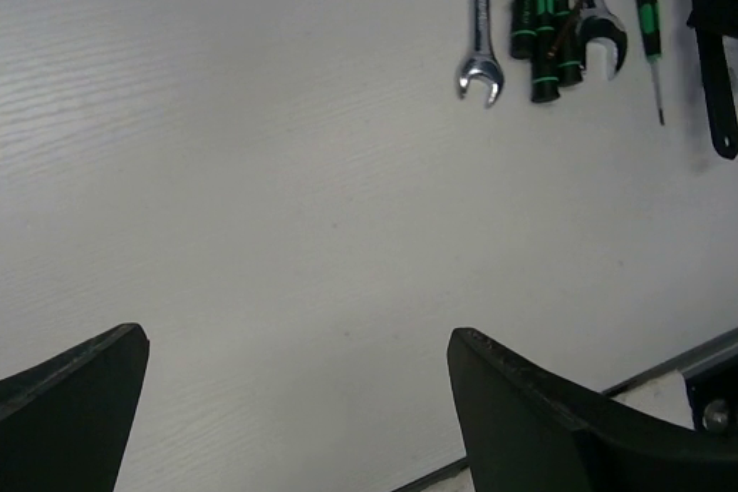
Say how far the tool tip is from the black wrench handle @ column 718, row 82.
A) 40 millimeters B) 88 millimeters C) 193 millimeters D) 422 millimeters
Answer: D
